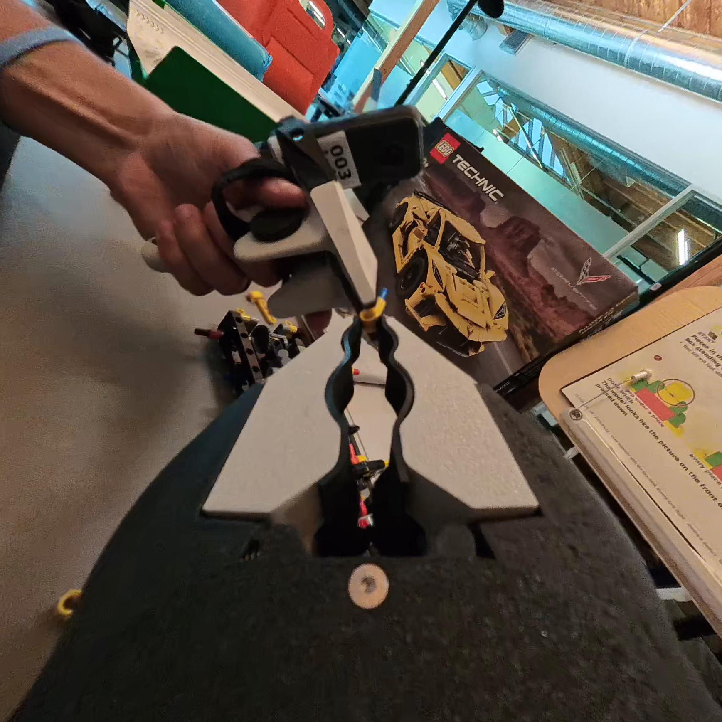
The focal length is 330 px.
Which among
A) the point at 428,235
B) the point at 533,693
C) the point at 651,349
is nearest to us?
the point at 533,693

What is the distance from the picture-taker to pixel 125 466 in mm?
176

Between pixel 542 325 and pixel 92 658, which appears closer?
pixel 92 658

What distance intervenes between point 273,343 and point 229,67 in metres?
0.558

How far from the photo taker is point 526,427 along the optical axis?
0.080 m

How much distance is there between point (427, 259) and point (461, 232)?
0.200 feet

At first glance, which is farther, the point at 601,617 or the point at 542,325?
the point at 542,325

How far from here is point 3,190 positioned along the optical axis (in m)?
0.232

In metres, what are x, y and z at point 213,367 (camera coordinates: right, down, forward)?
(-0.108, 0.004, 0.253)

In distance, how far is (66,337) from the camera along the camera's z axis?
0.198 meters

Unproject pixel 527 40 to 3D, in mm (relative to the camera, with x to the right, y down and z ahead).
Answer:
(2331, -4468, 4488)

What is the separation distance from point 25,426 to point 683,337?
0.540m

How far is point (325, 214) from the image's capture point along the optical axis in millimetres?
151

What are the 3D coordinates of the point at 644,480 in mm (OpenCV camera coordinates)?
(269, 112, 308)

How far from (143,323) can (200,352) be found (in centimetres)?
4.0

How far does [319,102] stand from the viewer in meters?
3.811

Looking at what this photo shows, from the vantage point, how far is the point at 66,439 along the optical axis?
0.167 m

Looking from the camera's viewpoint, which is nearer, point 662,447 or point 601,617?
point 601,617

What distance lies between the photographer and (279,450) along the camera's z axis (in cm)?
7.7

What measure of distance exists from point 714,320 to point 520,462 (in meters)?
0.443

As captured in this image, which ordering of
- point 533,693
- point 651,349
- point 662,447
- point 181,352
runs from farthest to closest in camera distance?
point 651,349
point 662,447
point 181,352
point 533,693

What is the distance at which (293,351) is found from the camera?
0.261 metres

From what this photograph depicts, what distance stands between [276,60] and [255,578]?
1514mm
